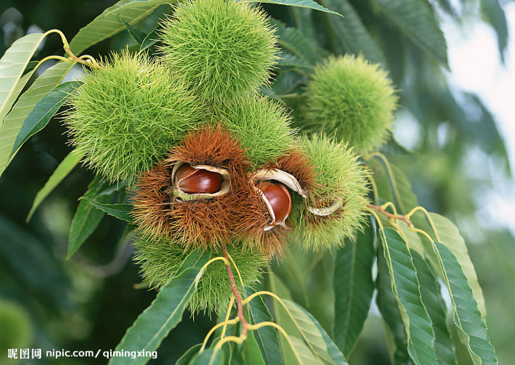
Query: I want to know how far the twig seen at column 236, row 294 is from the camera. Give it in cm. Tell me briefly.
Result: 27.3cm or so.
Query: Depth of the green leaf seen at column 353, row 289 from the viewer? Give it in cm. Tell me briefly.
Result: Depth: 39.4cm.
